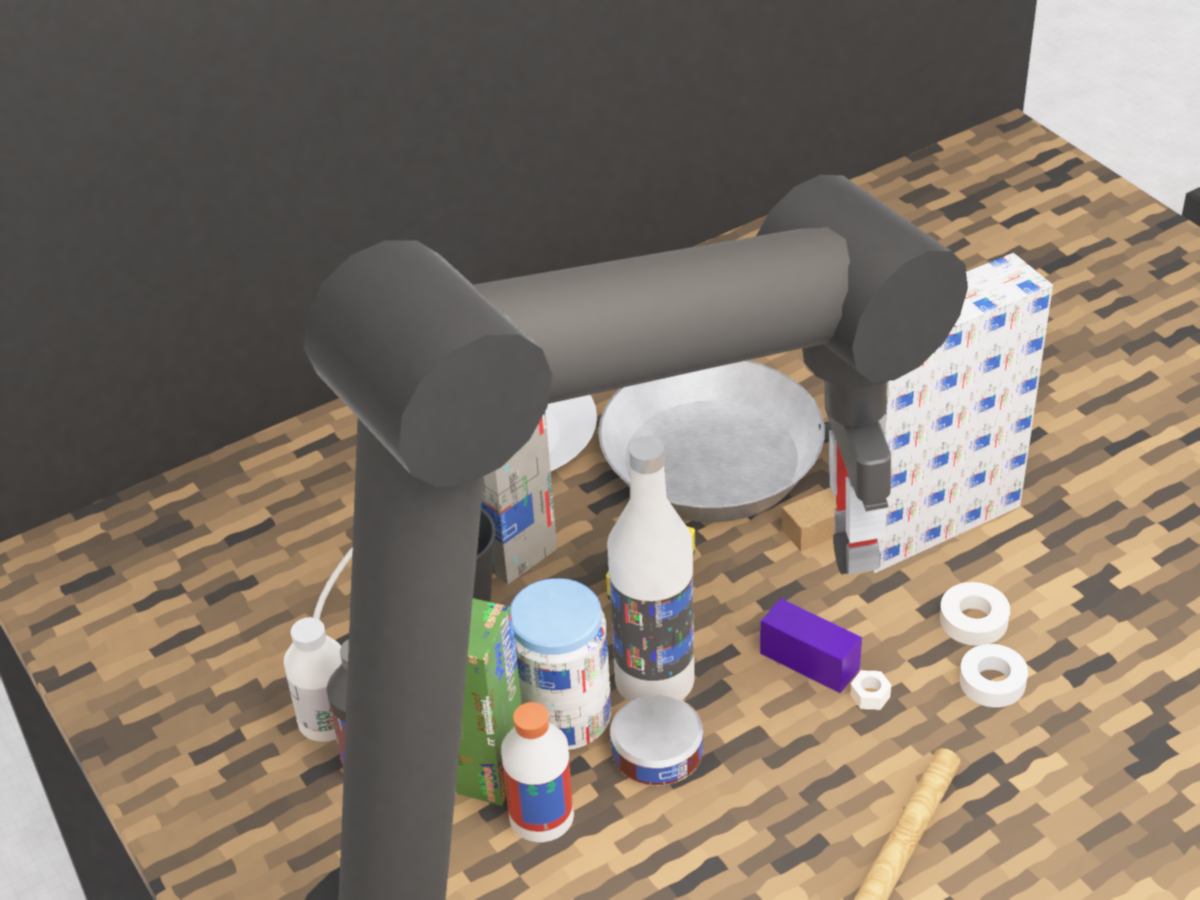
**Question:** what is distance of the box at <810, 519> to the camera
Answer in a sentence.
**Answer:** The camera depth at the box at <810, 519> is 6.4 feet.

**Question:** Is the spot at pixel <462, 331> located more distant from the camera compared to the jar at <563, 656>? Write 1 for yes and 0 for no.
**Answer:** 0

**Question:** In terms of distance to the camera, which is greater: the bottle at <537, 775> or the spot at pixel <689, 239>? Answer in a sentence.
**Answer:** Checking the bottle at <537, 775> against the spot at pixel <689, 239>, the farther from the camera turns out to be the spot at pixel <689, 239>.

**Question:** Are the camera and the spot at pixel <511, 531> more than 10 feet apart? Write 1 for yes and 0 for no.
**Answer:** 0

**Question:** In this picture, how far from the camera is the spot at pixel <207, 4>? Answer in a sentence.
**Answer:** Looking through the camera, the spot at pixel <207, 4> is about 5.9 feet away.

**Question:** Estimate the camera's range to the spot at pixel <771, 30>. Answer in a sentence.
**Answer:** The spot at pixel <771, 30> sits 7.3 feet from the camera.

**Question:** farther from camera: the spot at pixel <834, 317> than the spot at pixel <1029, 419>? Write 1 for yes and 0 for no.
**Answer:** 0

